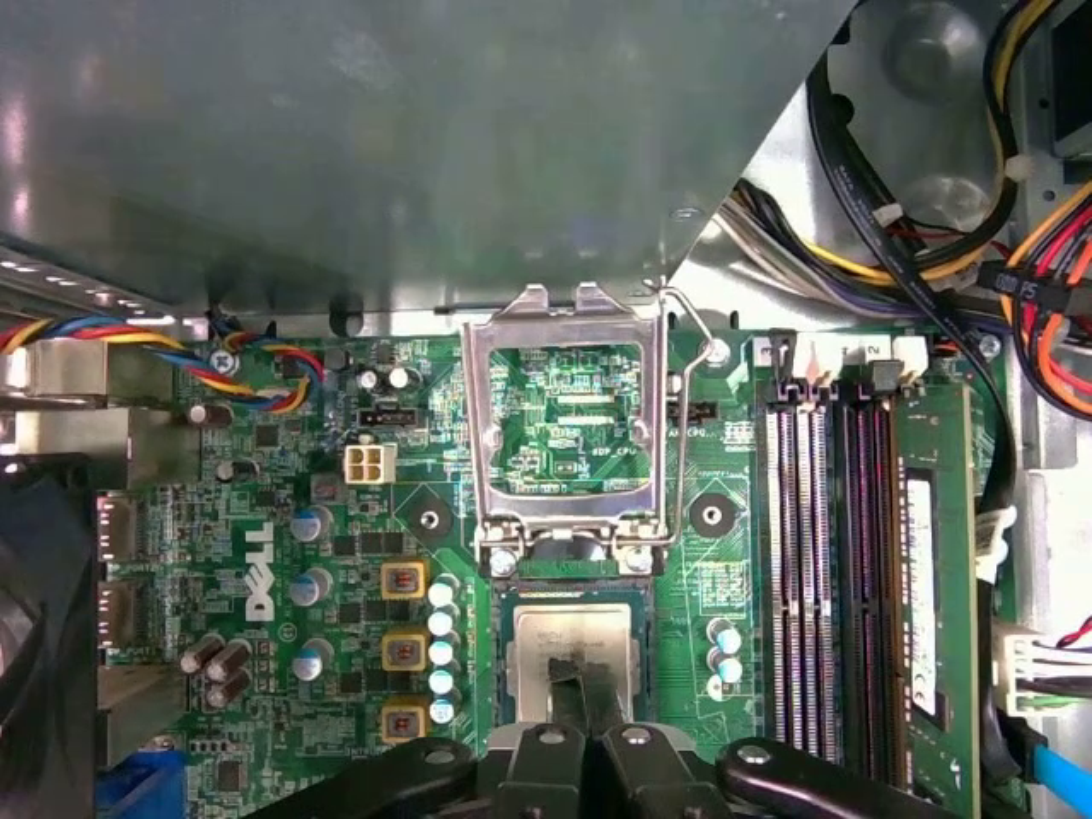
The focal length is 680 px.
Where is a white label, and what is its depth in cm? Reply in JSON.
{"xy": [918, 490], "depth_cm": 15.8}
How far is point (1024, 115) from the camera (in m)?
0.187
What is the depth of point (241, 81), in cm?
7.0
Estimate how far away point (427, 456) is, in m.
0.182
